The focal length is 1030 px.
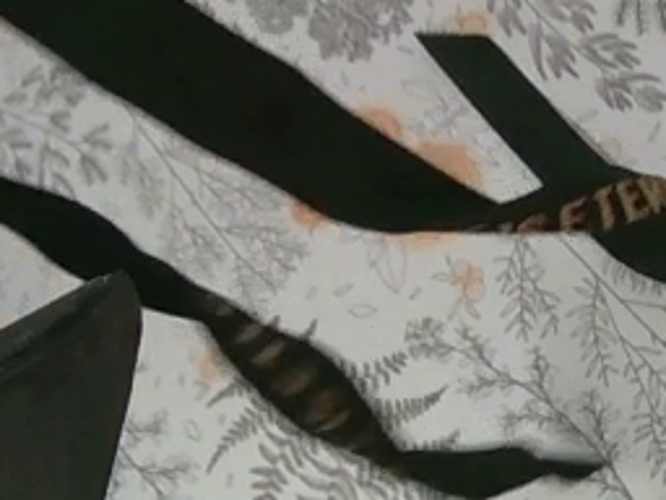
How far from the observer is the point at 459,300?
1.349 feet

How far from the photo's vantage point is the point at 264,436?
1.435 ft

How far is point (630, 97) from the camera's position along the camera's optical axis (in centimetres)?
39.9

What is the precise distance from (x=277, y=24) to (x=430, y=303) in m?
0.17

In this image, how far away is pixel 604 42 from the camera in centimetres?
41.0

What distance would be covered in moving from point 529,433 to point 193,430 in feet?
0.50

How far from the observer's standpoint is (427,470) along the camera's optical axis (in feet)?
1.30

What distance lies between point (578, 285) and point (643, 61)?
0.314 feet

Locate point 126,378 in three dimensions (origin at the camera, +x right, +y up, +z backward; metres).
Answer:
(-0.029, -0.018, -0.151)

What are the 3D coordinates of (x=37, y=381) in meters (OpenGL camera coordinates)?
(-0.032, -0.014, -0.117)

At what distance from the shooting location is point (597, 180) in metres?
0.39

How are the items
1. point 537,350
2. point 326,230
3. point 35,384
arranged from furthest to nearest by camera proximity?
point 326,230 → point 537,350 → point 35,384

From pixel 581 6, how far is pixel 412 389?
0.17 meters

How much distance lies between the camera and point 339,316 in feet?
1.43

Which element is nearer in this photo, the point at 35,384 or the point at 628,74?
the point at 35,384

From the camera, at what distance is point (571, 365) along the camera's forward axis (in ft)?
1.25

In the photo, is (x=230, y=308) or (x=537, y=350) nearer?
(x=537, y=350)

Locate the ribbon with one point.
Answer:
(243,115)
